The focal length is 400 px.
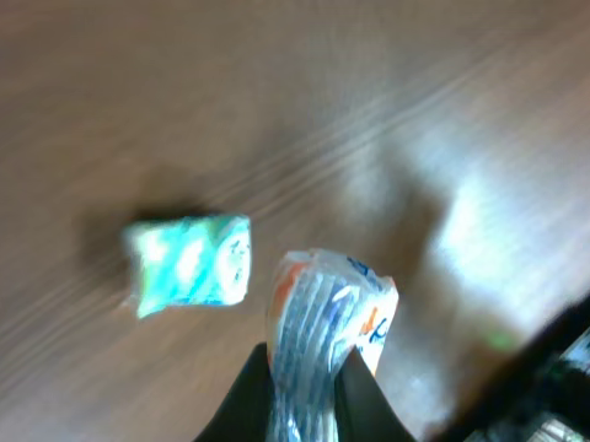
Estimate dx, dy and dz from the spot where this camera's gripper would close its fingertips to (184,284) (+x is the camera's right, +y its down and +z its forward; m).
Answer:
(-0.070, 0.005, 0.152)

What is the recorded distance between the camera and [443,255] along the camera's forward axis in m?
0.370

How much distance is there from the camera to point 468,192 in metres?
0.366

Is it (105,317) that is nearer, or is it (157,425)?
(105,317)

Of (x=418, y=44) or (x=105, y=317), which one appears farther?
(x=418, y=44)

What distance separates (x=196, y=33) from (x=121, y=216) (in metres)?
0.125

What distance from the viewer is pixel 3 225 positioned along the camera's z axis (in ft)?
0.765

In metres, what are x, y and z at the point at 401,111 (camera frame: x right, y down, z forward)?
(0.086, -0.089, 0.321)

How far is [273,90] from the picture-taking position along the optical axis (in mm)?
278

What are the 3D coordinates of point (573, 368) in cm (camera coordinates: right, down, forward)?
(30.0, 15.9, 41.5)

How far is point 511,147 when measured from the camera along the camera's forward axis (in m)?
0.376

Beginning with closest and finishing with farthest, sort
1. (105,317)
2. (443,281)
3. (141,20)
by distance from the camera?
(141,20) → (105,317) → (443,281)

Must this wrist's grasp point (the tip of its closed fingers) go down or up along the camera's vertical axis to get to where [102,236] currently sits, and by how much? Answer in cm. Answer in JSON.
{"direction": "up", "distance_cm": 2.4}

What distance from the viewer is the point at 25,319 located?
24.7 centimetres

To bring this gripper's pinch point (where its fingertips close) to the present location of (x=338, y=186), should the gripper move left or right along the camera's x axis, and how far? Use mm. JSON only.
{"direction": "right", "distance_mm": 32}

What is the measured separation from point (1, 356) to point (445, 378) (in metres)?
0.379

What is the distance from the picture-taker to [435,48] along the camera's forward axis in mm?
321

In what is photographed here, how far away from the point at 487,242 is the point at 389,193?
0.134 metres

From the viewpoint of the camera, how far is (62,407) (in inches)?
10.45

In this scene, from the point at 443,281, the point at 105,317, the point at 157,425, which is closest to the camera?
the point at 105,317

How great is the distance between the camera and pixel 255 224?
292 mm

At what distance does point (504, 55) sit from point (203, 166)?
0.938 feet

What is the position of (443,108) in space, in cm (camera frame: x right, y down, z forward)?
(12.7, -9.6, 33.6)

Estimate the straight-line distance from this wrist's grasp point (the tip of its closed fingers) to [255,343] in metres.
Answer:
0.227

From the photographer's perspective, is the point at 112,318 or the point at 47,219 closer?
the point at 47,219

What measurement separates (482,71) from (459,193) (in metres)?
0.109

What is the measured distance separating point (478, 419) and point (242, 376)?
0.464 metres
